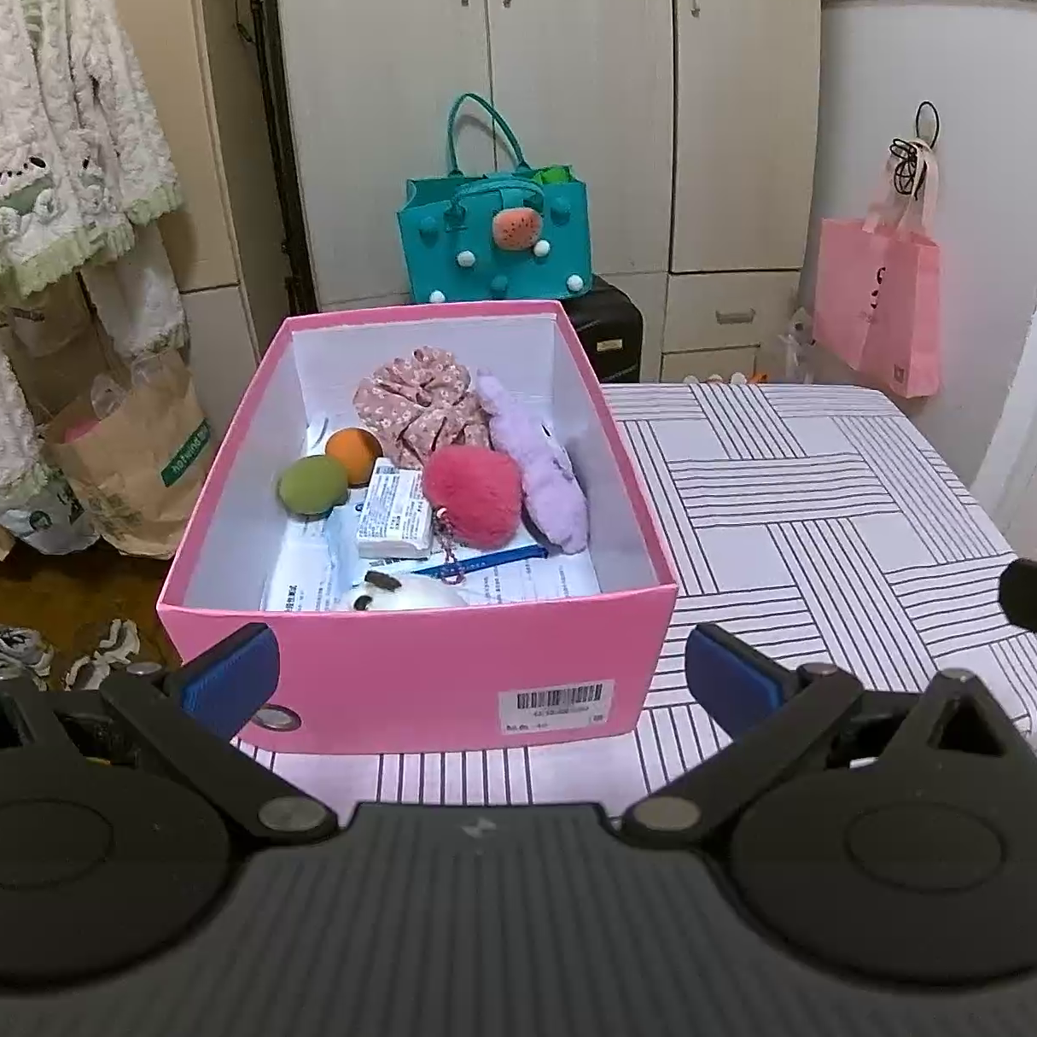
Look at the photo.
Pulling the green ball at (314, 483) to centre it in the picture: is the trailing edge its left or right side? left
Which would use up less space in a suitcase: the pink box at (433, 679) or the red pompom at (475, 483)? the red pompom
